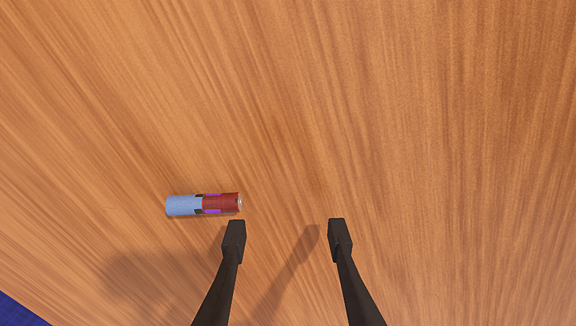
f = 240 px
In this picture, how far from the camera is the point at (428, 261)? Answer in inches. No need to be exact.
9

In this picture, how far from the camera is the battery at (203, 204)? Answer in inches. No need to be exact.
7

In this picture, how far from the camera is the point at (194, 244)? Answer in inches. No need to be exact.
8

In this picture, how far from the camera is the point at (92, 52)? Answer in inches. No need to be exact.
5

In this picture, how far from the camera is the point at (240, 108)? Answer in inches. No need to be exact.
6

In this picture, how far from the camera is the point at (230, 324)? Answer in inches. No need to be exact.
10

